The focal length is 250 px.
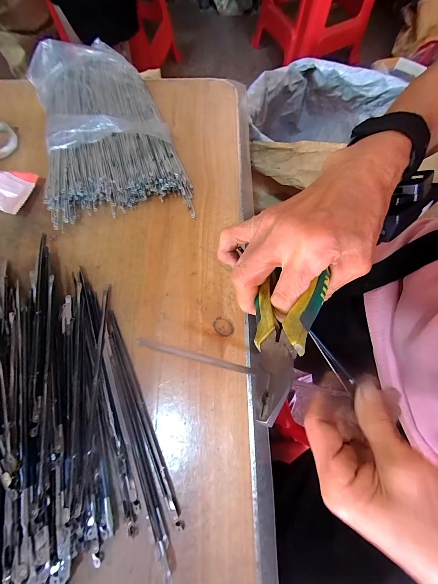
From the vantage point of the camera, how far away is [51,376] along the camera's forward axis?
20.4cm

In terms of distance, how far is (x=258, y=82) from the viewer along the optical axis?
0.457m

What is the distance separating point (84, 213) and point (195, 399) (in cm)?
23.1

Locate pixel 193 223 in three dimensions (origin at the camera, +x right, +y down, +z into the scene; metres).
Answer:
(-0.028, -0.077, 0.277)

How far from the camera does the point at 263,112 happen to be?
1.749 ft

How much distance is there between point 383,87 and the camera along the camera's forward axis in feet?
1.479

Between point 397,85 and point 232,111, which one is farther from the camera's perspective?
point 397,85

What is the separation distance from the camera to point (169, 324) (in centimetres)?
24.3

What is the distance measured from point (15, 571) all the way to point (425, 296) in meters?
0.376

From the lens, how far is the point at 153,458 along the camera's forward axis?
209 mm

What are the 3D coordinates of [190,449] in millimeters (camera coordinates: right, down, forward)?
(-24, 135, 214)

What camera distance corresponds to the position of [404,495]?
0.463ft

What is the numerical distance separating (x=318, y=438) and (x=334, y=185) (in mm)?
179

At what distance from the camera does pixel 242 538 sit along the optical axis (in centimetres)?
19.6

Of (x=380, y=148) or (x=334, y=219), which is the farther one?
(x=380, y=148)

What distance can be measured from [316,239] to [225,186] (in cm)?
17.2

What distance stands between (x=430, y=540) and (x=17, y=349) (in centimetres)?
29.9

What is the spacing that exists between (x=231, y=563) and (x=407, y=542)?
0.132m

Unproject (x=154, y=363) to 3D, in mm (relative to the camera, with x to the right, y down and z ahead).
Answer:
(-60, 66, 231)

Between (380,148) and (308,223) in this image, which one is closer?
(308,223)

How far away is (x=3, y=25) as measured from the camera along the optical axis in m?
1.000

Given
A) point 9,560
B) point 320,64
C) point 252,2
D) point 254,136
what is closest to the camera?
point 9,560

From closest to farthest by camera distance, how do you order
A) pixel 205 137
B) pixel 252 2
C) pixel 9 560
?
pixel 9 560, pixel 205 137, pixel 252 2
